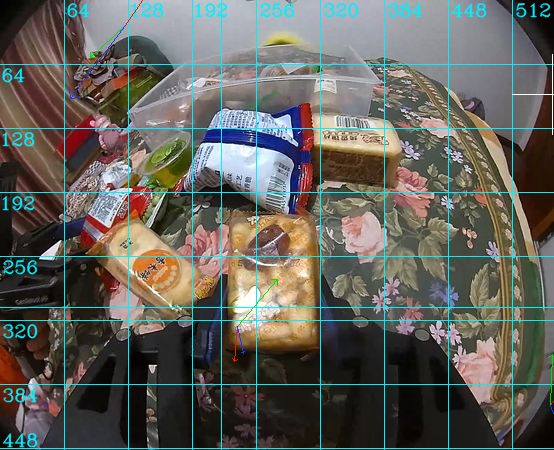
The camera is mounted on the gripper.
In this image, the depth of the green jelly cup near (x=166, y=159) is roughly 16.5cm.
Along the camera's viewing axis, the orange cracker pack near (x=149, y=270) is 11.3cm out.
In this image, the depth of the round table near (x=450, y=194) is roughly 13.8cm.
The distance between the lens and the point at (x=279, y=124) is 14.5cm.
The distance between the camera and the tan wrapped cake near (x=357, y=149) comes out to 13.7cm.
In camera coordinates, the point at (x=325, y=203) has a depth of 15.3cm.
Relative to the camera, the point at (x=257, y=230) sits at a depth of 11.4cm.
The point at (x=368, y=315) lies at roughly 11.1cm from the camera.
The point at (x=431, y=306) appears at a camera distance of 10.3cm.
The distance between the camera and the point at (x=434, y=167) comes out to 15.7cm.
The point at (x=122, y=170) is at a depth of 22.2cm.
